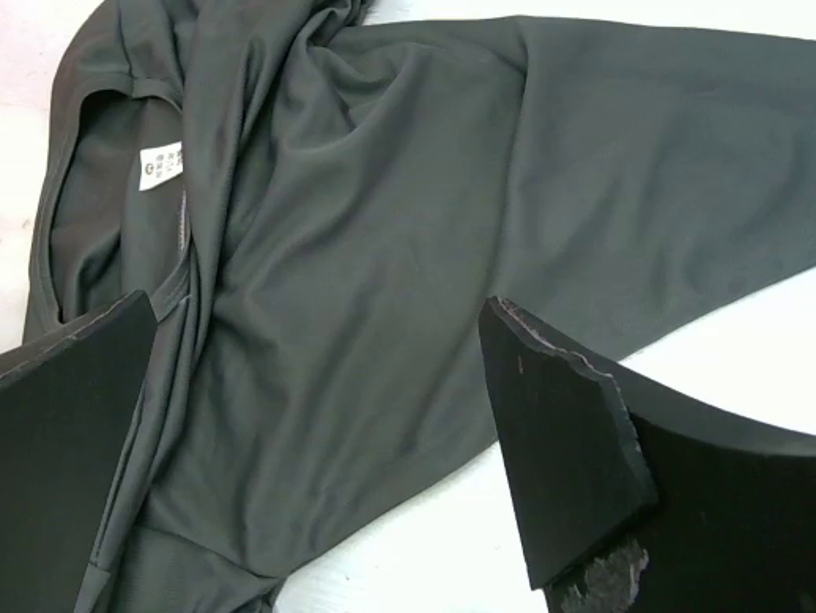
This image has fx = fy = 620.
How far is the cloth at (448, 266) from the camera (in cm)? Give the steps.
Physical size ≈ 40.5 cm
Opposite edges: (32, 266), (810, 266)
Size in pixels = 810 − 32 = 778 px
Depth = focal length × physical size / size in pixels = 620 × 40.5 / 778 = 32.3 cm
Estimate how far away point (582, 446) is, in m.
0.092
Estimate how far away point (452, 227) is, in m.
0.321
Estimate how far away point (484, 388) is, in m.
0.288
